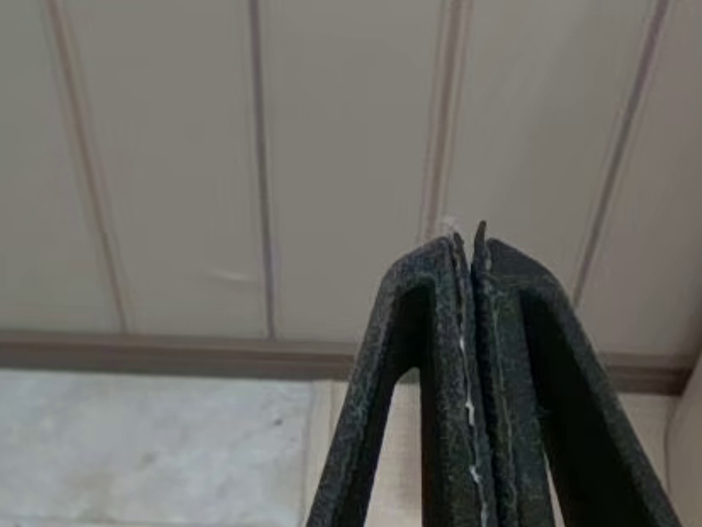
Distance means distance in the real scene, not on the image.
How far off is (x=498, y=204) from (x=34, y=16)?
333 millimetres

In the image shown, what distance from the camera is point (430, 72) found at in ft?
2.31

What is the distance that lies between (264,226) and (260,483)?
8.24 inches

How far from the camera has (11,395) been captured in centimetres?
91.7

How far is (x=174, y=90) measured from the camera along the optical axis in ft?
2.37

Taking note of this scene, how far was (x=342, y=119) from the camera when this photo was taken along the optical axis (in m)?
0.74

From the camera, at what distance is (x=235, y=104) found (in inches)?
28.71

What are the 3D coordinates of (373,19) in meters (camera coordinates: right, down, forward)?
(0.015, -0.146, 0.677)

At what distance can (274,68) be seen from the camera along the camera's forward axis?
70.6 cm

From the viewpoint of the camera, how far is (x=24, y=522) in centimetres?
84.5

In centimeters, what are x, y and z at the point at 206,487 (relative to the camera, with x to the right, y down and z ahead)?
(-11.1, 17.6, 87.2)

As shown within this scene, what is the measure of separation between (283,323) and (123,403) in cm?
14.8

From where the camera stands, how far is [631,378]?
95.9 cm

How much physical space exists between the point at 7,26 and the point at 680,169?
0.45m

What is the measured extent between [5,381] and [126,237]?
0.627 feet

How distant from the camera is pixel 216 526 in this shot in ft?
2.80

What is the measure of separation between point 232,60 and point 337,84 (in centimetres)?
6.8

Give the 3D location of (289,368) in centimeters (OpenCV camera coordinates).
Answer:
(-4.9, 8.8, 93.6)

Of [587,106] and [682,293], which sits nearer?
[587,106]
